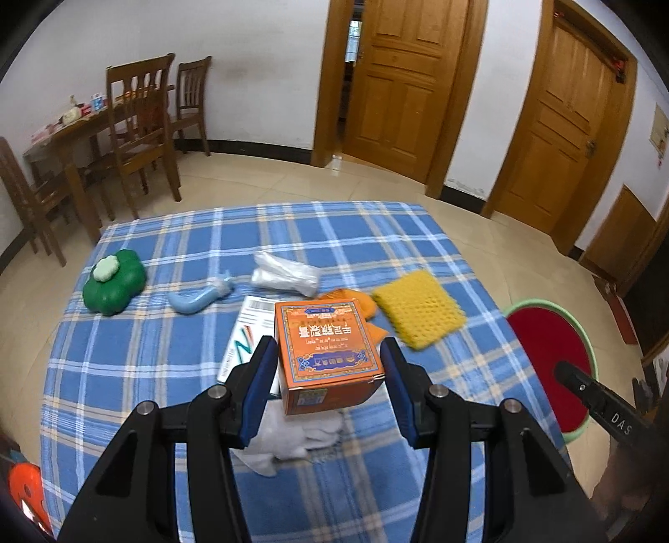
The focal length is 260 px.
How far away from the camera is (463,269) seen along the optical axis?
0.32m

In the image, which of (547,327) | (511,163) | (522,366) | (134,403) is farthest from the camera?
(511,163)

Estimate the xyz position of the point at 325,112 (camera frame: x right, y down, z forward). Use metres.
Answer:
(-0.043, -1.138, 1.528)

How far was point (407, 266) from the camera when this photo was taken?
1.026ft

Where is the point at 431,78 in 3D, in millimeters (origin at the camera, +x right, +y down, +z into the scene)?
(701, -1390, 1304)

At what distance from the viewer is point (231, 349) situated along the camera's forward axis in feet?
0.63

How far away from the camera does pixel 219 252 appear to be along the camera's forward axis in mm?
296

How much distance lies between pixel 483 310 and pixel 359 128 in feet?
6.68

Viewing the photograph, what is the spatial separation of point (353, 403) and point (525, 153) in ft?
7.08

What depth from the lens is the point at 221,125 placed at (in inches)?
69.49

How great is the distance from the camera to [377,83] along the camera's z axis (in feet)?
5.08

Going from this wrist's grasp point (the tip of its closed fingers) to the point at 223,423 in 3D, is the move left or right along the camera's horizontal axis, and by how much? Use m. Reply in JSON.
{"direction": "left", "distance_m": 0.033}

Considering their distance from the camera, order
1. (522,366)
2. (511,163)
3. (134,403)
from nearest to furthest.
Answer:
(134,403)
(522,366)
(511,163)

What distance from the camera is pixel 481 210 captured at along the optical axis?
5.335 ft

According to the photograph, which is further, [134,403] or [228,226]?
[228,226]

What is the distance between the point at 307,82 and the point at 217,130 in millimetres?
916

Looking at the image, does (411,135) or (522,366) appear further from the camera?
(411,135)

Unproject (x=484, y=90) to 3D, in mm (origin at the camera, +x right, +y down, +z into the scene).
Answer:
(941, -1148, 1062)

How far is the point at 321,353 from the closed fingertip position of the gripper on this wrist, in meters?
0.02

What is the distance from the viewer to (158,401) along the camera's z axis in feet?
0.54

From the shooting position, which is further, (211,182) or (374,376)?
(211,182)

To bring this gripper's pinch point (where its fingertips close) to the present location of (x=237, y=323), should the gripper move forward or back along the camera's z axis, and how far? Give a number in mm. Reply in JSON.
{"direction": "forward", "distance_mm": 79}

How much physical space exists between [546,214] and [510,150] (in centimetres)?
80.2

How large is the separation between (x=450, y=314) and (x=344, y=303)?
0.544ft

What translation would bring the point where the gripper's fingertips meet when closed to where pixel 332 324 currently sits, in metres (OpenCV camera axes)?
(0.000, -0.012, -0.009)

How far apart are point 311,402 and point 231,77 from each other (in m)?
2.21

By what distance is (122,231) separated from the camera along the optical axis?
0.31 m
